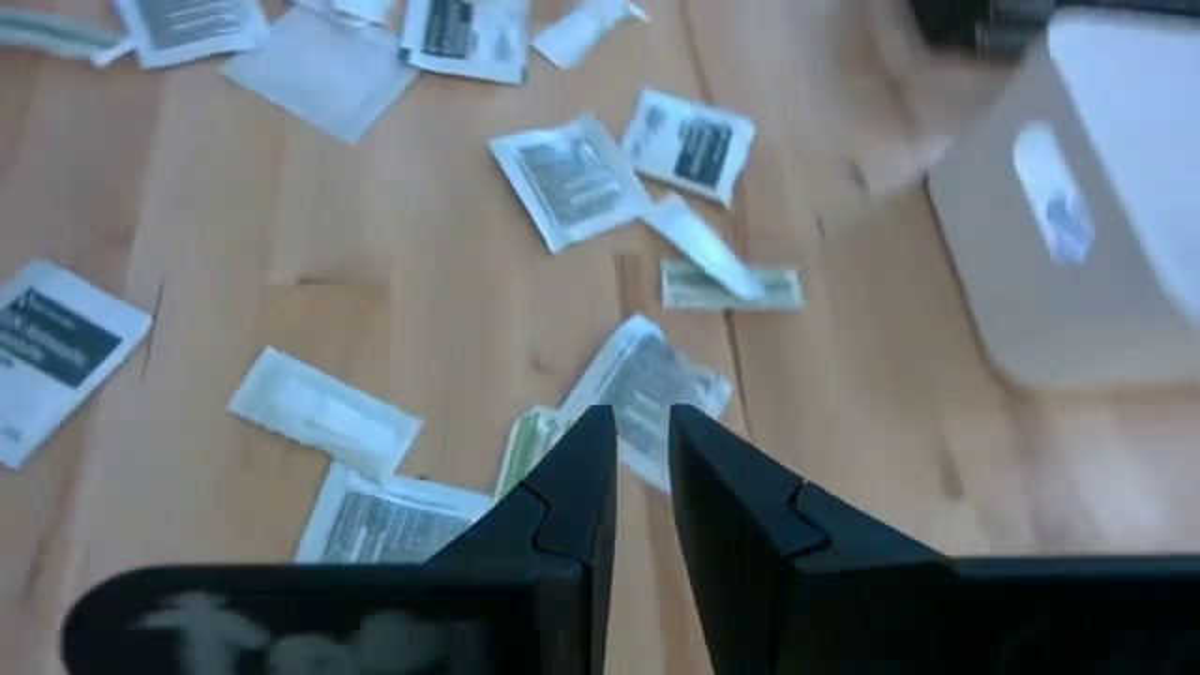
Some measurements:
> Which is closest to the camera between the small pale crinkled scrap at (297, 402) and the white bin at (1064, 184)?
the small pale crinkled scrap
> For a two-finger grasp, how wide is the small pale crinkled scrap at (297, 402)? Use millimeters. Roughly is fine. Spell it out.
twenty-three millimetres
> Length of the small pale crinkled scrap at (297, 402)? Use millimeters. Roughly is fine. Spell it out.
fifty-nine millimetres
